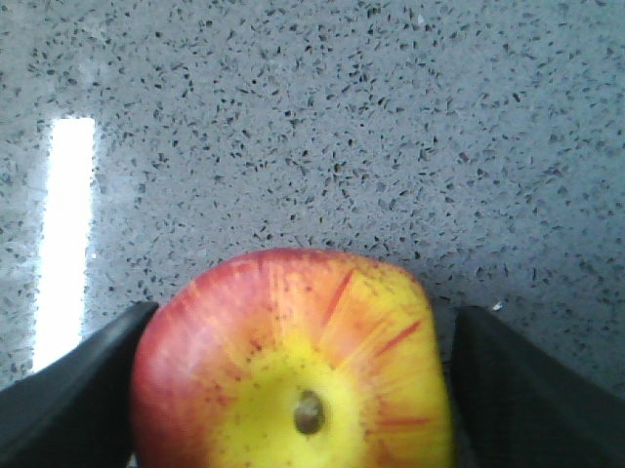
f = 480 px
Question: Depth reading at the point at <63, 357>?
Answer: 94 millimetres

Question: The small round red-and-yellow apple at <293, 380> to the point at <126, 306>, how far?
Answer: 84 millimetres

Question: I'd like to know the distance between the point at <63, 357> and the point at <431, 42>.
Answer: 138 millimetres

